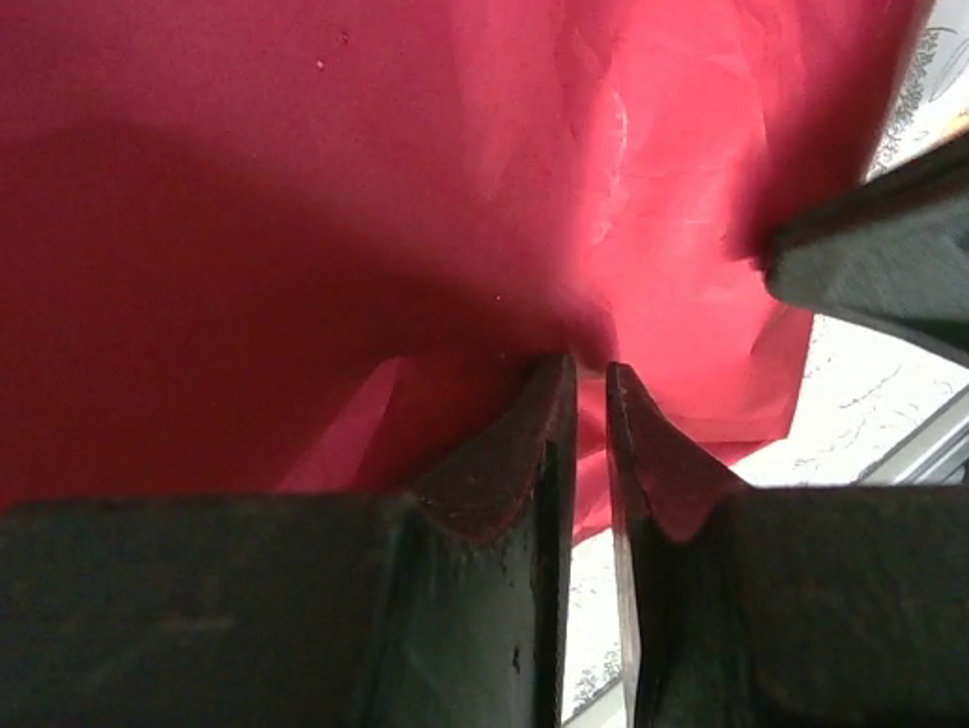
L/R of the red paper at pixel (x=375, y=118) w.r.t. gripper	left
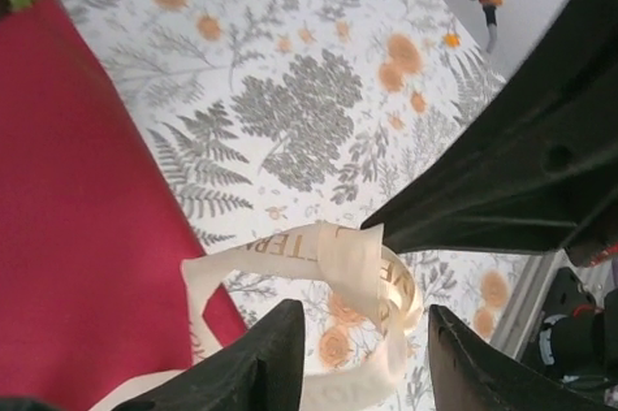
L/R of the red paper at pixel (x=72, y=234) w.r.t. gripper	left
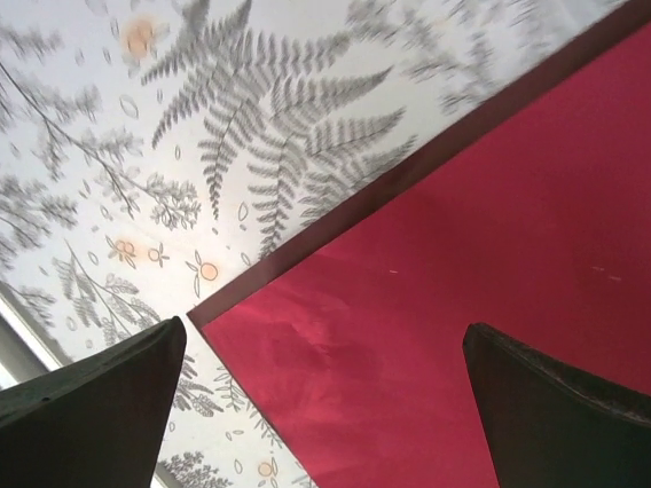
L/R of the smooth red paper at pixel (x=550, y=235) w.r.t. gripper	right
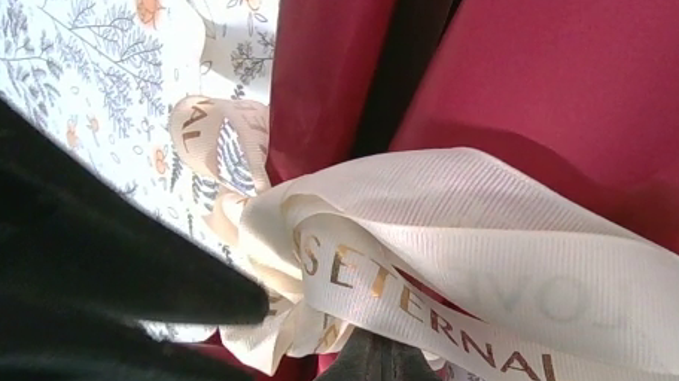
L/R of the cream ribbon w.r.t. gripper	right
